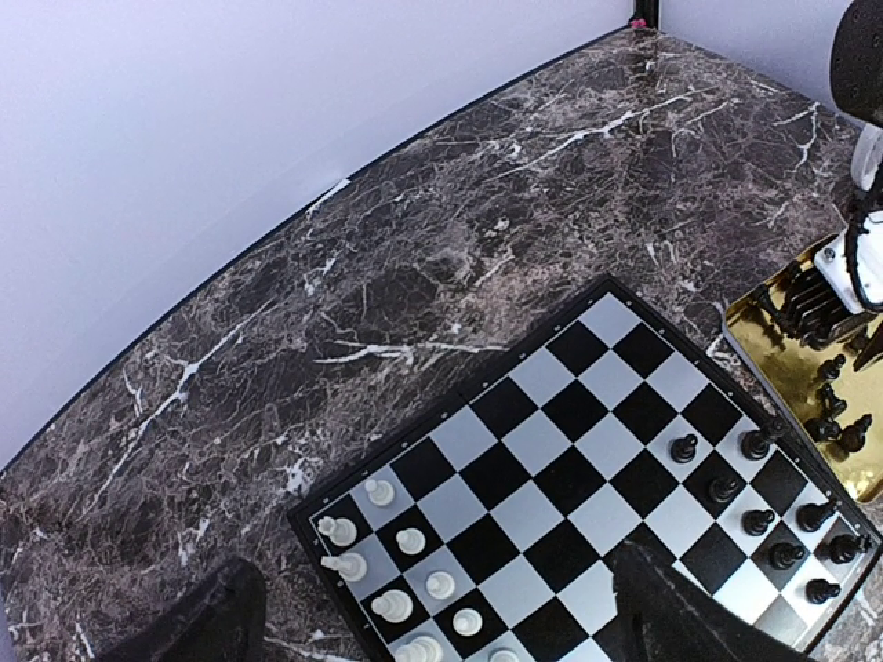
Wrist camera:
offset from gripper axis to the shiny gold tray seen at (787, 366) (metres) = right 0.250 / down 0.044
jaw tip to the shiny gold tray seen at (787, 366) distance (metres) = 0.308
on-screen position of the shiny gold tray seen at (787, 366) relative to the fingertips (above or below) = above
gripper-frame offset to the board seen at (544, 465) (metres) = right 0.064 / down 0.094 / forward 0.151
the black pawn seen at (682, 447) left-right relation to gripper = right
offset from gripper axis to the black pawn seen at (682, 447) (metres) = right 0.145 / down 0.075
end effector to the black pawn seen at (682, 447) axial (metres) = 0.136
